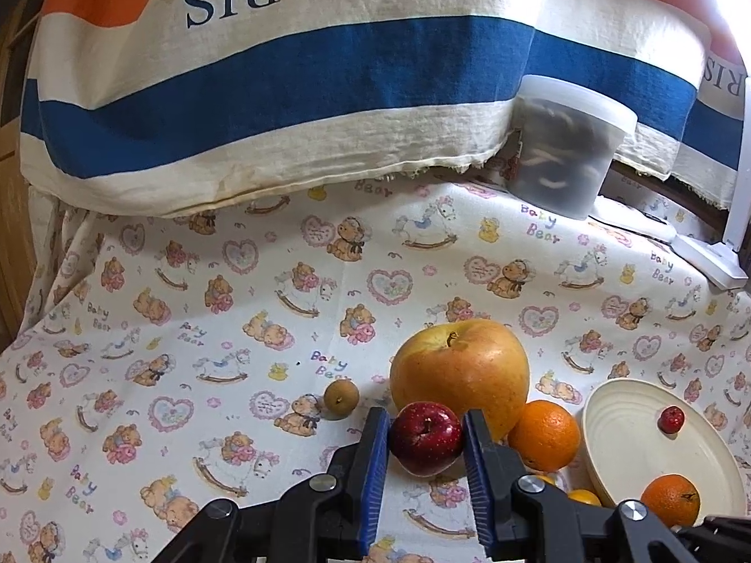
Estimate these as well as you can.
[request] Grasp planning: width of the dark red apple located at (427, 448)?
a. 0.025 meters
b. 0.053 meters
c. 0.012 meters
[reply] a
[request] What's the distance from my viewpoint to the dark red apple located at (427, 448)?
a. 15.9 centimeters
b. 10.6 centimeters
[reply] b
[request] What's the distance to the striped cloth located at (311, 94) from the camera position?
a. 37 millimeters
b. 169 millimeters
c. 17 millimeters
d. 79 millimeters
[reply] b
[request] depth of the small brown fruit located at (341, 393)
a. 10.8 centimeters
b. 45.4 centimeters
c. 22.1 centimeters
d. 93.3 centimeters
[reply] c
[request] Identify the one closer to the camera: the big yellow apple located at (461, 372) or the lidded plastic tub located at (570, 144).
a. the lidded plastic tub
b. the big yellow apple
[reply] b
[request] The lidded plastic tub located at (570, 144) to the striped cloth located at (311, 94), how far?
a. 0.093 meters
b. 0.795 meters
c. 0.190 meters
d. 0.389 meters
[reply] c
